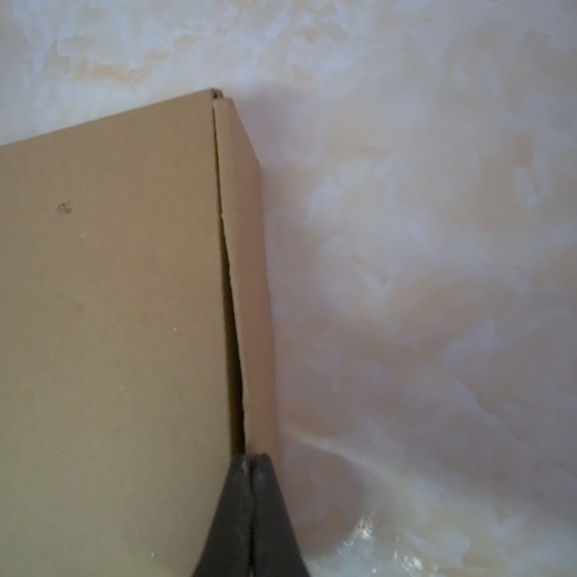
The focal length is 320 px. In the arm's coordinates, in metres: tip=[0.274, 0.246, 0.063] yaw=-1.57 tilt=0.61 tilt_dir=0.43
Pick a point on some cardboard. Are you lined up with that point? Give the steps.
Cardboard: at (89, 341)
Spot straight below the gripper: (275, 422)
Offset right in the picture: about -0.058 m
Offset up in the picture: about 0.035 m
Picture right, in the arm's axes = (cos(yaw), sin(yaw)) = (cos(-1.57), sin(-1.57)) = (0.001, -1.000)
Picture up, in the arm's axes = (-sin(yaw), cos(yaw)) = (1.000, 0.001)
Move = offset right * picture right + offset up * picture up = -0.058 * (0.001, -1.000) + 0.035 * (1.000, 0.001) = (0.035, 0.058) m
New position = tip + move = (0.274, 0.246) + (0.035, 0.058) = (0.309, 0.304) m
Length of the move = sqrt(0.035^2 + 0.058^2) = 0.068 m
Lined up (within 0.02 m)? 0.068 >= 0.02, so no
